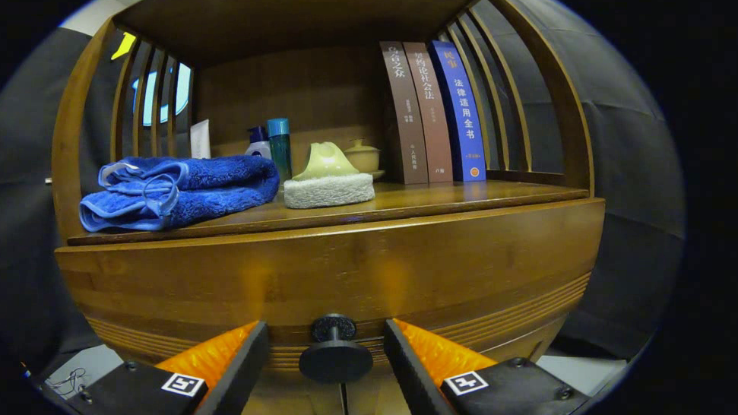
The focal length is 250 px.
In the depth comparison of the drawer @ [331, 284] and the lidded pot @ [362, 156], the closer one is the drawer.
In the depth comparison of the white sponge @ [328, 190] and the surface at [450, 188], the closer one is the white sponge @ [328, 190].
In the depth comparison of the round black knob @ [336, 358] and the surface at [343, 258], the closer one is the round black knob @ [336, 358].
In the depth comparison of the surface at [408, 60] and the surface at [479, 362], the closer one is the surface at [479, 362].
